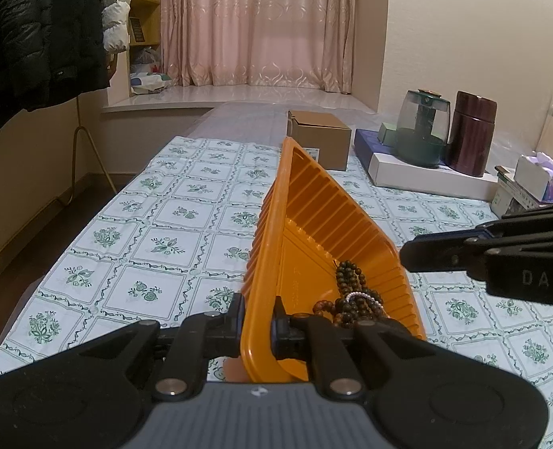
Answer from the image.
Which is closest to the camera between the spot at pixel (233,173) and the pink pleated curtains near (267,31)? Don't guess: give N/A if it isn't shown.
The spot at pixel (233,173).
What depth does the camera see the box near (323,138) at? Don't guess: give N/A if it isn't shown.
Roughly 63.9 cm.
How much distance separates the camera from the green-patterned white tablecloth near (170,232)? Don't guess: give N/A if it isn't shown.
Roughly 42.1 cm.
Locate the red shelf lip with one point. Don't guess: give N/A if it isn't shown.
N/A
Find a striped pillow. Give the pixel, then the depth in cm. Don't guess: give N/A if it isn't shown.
N/A
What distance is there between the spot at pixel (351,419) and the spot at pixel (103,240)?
Roughly 42.7 cm.
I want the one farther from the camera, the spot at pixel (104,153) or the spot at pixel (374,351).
The spot at pixel (104,153).
